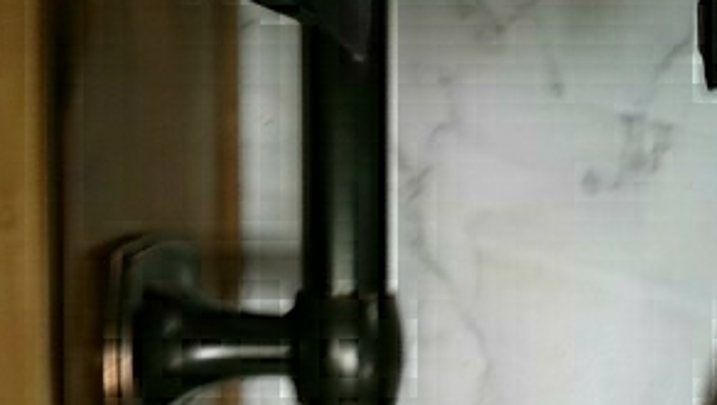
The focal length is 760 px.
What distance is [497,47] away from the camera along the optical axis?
0.817 ft

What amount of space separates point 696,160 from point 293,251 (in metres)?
0.132

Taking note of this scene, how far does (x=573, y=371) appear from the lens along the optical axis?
0.805ft

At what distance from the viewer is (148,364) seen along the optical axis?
0.538 ft

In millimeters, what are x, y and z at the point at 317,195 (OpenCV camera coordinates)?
(-9, -2, 175)

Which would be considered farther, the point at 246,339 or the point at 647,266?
the point at 647,266

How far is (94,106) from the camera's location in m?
0.158

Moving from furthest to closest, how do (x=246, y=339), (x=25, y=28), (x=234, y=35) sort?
(x=234, y=35)
(x=246, y=339)
(x=25, y=28)

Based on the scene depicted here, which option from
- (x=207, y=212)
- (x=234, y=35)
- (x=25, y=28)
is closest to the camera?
(x=25, y=28)

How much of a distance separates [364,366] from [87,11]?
9.6cm

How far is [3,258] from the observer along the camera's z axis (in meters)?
0.136

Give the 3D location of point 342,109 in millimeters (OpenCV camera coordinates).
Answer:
(-4, -21, 173)

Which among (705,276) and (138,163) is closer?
(138,163)

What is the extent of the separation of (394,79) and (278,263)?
7.3 centimetres

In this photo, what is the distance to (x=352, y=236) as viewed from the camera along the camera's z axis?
0.173 m

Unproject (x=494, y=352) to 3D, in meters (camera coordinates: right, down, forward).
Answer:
(0.045, 0.049, 0.249)

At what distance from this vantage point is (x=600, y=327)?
24.4 centimetres

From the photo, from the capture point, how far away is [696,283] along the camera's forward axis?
0.787ft

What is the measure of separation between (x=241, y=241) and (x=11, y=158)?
12.2cm

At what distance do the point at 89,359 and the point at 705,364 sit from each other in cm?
18.6

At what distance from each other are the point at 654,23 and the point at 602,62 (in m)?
0.020

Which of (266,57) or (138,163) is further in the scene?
(266,57)

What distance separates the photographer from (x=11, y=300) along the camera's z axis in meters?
0.136
